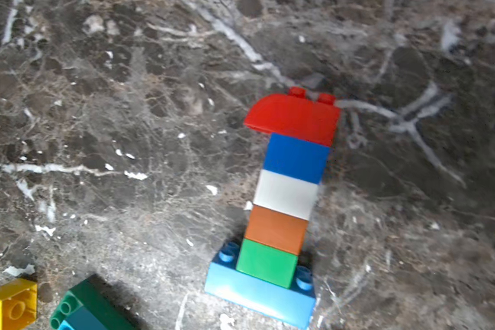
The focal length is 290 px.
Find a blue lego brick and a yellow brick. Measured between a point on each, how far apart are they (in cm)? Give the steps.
Blue lego brick: at (296, 157), depth ≈ 15.7 cm
Yellow brick: at (8, 304), depth ≈ 22.1 cm
Gap across the image ≈ 22.5 cm
Depth gap = 22.1 − 15.7 = 6.4 cm
Total distance = √(gap across the image² + depth gap²) = √(22.5² + 6.4²) = 23.4 cm
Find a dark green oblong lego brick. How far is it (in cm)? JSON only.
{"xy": [83, 295], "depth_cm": 22.0}
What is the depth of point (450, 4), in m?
0.160
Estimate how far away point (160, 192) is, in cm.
21.0
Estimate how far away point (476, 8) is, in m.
0.158
